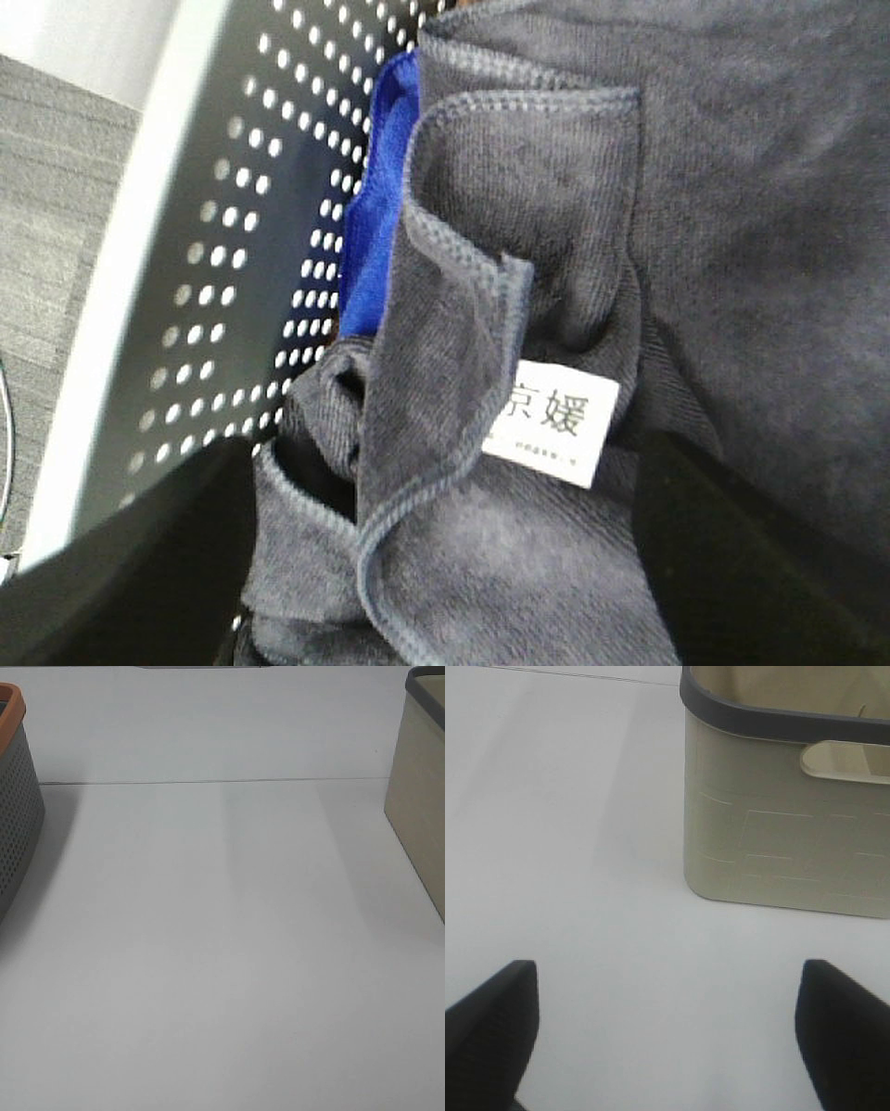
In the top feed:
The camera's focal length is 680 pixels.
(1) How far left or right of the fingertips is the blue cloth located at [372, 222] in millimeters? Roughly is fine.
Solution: Around 21 mm left.
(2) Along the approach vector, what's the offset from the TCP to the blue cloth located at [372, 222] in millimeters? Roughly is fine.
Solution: I'd say 117 mm.
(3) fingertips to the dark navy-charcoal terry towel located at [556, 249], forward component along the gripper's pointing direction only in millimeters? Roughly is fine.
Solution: Something like 72 mm.
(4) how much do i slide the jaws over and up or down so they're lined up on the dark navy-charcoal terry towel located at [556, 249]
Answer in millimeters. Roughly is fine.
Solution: Adjust 31 mm right and 21 mm up.
